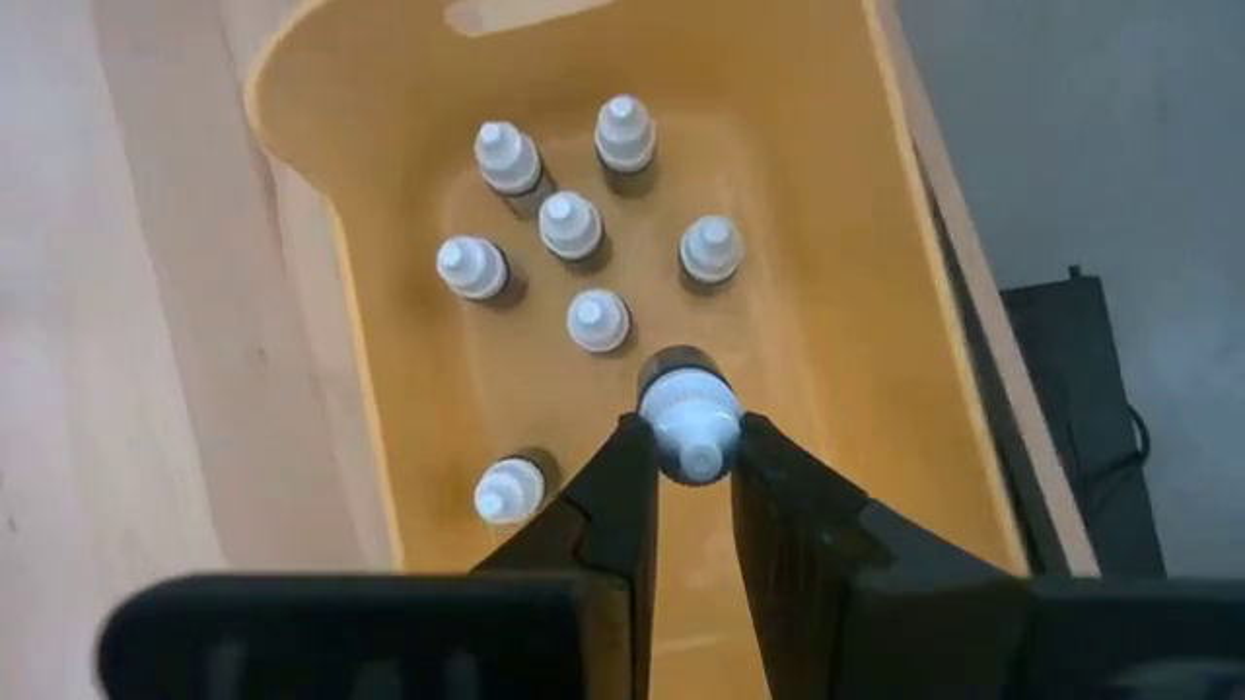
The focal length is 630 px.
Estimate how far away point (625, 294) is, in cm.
20.9
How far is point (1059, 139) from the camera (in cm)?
100.4
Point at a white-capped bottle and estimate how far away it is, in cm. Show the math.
Position in the image: (508, 158)
Endpoints: (490, 187), (535, 146)
Size in the image = √((535 - 490)² + (187 - 146)²) = 61 px
Actual size ≈ 1.7 cm
Distance = focal length × actual size / size in the image = 630 × 1.7 / 61 = 17.6 cm
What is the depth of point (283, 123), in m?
0.150
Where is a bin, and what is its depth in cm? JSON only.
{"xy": [763, 80], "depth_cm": 17.9}
